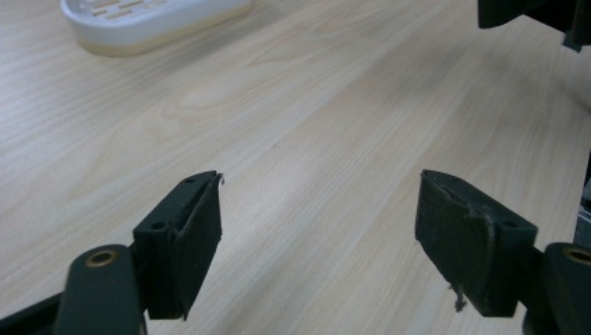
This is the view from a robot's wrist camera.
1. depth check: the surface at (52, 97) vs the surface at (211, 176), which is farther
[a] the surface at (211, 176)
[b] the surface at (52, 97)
[b] the surface at (52, 97)
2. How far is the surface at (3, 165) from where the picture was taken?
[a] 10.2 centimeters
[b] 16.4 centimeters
[b] 16.4 centimeters
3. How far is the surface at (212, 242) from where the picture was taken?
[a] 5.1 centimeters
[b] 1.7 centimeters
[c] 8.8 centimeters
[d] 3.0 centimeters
[c] 8.8 centimeters
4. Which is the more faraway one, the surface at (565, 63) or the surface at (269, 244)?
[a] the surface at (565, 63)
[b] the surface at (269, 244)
[a] the surface at (565, 63)
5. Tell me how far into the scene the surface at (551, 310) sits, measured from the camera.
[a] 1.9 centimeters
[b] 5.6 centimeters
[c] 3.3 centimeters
[b] 5.6 centimeters
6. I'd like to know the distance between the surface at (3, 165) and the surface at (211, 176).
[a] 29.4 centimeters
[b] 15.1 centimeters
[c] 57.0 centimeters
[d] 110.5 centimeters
[b] 15.1 centimeters
